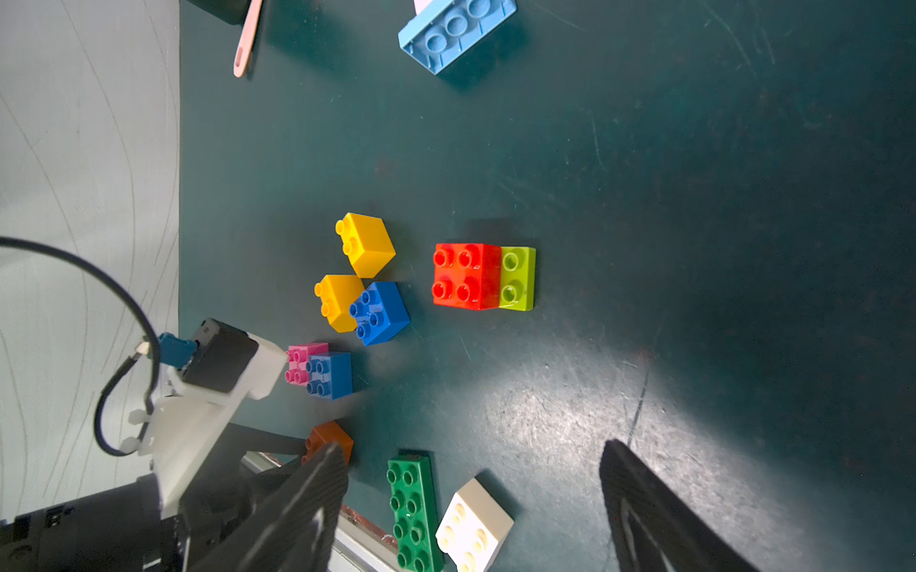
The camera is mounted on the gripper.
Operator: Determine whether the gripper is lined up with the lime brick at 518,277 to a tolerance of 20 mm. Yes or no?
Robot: No.
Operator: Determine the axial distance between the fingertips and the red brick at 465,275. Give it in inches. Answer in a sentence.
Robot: In the pointing direction, the distance still to close between the jaws and the red brick at 465,275 is 4 in.
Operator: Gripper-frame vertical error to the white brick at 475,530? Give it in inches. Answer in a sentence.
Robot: The up/down offset of the white brick at 475,530 from the tool axis, in the gripper's frame, is 4 in down.
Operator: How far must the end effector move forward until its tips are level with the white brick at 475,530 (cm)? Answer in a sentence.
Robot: The remaining forward travel before the fingers are even with the white brick at 475,530 is 4 cm.
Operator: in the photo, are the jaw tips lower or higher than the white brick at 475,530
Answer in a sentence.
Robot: The jaw tips are higher in the photo.
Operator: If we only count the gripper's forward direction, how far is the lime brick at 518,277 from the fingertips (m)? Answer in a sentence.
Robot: The gripper's remaining advance to be level with the lime brick at 518,277 is 0.09 m.
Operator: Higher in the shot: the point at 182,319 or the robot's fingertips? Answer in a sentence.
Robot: The point at 182,319 is higher in the shot.
